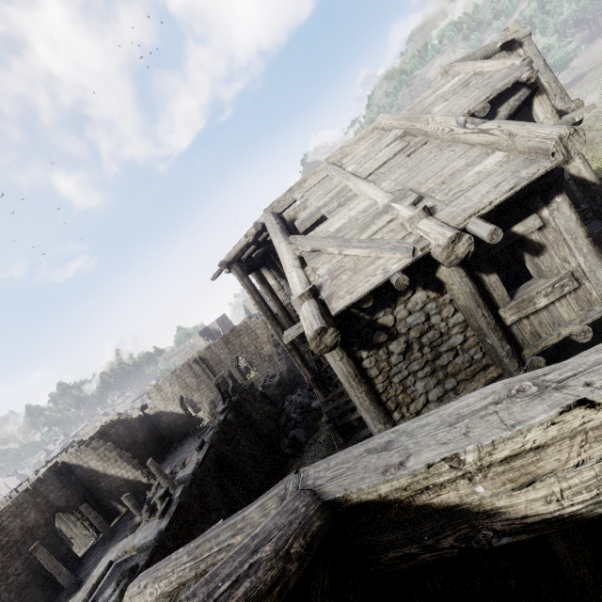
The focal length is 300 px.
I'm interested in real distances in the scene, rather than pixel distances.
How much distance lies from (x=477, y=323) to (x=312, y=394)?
15982mm

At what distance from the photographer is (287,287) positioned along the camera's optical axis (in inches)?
604

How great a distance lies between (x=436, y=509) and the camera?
189cm

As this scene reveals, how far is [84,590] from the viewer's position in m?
17.9

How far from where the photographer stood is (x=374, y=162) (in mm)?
7988

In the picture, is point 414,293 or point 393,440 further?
point 414,293

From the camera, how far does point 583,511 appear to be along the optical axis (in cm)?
162

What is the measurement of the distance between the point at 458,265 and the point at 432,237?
90 centimetres

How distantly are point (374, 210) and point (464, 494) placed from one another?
5790mm

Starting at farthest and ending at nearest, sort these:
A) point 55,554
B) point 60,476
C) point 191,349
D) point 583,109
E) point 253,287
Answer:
point 191,349
point 60,476
point 55,554
point 253,287
point 583,109

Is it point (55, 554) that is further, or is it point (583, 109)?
point (55, 554)

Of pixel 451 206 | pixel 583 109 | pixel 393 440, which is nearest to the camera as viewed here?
pixel 393 440

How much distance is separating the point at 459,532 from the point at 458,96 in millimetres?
9508

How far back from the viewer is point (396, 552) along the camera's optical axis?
1988 millimetres

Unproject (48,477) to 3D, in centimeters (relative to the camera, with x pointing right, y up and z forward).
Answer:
(-2032, -1419, 2422)

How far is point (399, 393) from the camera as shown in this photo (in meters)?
5.88

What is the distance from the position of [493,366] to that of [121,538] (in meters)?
27.8

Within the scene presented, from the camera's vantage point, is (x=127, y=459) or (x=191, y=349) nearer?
(x=127, y=459)

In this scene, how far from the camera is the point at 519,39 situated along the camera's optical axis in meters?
8.95

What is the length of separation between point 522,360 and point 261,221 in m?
8.25

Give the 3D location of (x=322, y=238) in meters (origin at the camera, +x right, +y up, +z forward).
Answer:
(0.49, 1.43, 6.90)

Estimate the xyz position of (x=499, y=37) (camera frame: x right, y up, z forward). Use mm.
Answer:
(6150, 8156, 9305)

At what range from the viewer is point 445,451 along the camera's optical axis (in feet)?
5.77
